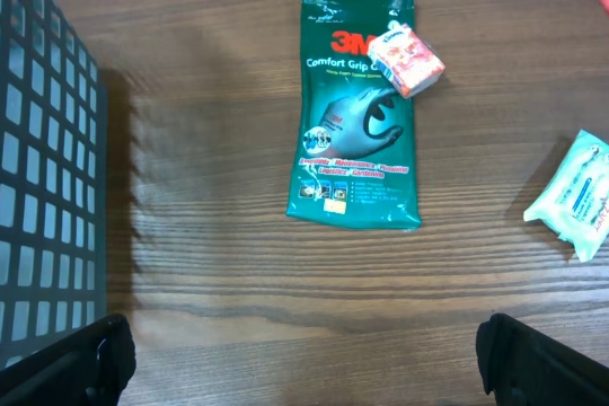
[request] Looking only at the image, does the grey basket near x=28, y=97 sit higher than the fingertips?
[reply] yes
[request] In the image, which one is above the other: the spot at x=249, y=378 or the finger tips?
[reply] the finger tips
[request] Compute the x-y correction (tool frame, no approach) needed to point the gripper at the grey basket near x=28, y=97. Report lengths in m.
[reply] 0.206 left / 0.026 up
